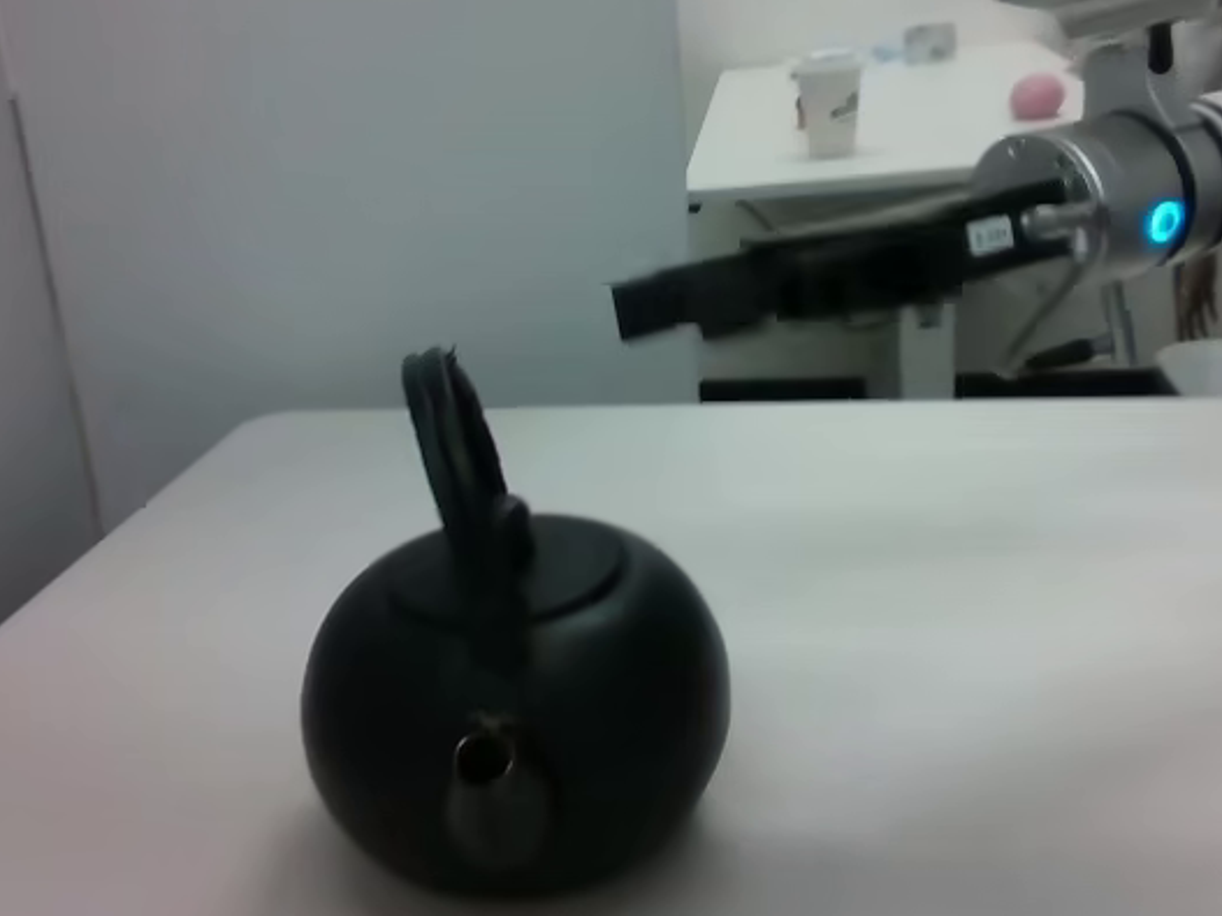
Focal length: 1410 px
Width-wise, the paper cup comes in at 0.077 m.
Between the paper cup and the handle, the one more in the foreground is the handle.
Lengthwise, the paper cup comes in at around 0.127 m.
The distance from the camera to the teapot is 0.391 m.
